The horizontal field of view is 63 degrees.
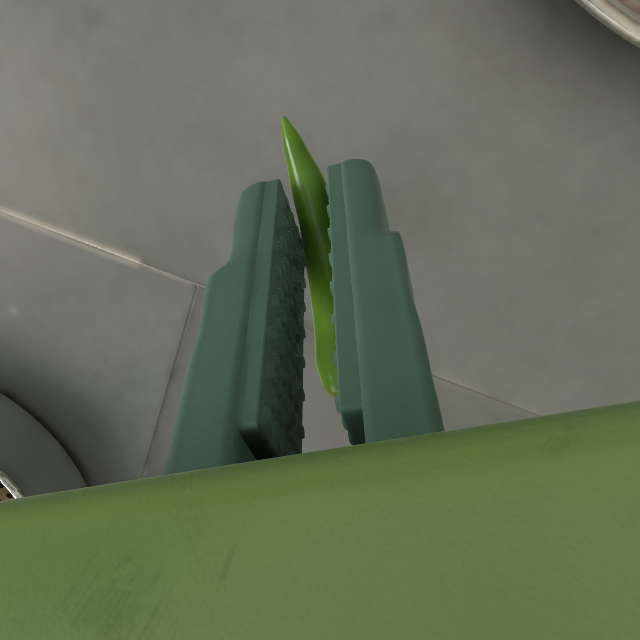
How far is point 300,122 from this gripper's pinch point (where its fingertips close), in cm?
10.0

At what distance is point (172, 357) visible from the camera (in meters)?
0.275

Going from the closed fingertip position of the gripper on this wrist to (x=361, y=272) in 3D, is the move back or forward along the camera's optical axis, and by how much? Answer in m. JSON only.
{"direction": "back", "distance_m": 0.053}

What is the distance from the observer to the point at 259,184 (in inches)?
4.76

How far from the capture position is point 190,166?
0.787 ft

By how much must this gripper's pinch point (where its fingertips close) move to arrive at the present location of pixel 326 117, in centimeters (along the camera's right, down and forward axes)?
(0.4, -5.0, 8.6)

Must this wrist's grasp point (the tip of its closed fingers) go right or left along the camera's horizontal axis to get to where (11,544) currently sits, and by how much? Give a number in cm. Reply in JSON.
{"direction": "left", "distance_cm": 3.0}

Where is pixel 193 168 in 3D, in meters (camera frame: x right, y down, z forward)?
(-0.059, -0.070, 0.240)

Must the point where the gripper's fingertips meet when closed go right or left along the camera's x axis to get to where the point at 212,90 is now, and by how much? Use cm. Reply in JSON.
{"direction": "left", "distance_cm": 4.6}

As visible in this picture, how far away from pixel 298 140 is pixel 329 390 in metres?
0.064

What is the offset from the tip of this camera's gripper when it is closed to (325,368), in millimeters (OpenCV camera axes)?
(3, 52, -5)

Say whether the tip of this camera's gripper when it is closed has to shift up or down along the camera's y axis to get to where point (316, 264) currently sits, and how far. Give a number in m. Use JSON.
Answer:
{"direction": "down", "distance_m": 0.025}

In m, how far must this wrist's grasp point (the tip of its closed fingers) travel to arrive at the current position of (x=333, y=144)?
0.098

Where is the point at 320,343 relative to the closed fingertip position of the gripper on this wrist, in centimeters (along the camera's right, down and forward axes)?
(0.2, 4.5, -0.6)

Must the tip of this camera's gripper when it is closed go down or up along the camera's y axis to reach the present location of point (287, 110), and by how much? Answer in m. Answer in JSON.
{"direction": "up", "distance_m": 0.053}

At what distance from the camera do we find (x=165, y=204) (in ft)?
0.811

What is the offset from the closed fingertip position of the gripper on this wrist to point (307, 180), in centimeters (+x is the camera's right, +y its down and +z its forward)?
(-0.2, 0.6, -1.7)

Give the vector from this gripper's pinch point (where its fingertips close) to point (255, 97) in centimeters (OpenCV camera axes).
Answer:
(-2.7, -5.9, 8.6)
